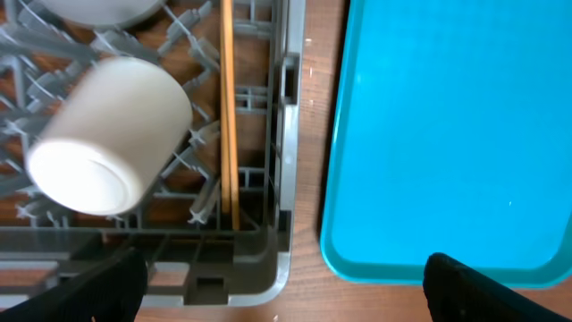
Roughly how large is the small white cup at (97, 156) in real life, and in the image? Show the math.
Real span ≈ 10.2 cm
Edge pixels: (64, 205), (159, 67)
Span in the image = sqrt((159 - 64)^2 + (205 - 67)^2) = 168 px
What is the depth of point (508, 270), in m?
0.333
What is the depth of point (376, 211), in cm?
30.3
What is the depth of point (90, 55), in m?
0.234
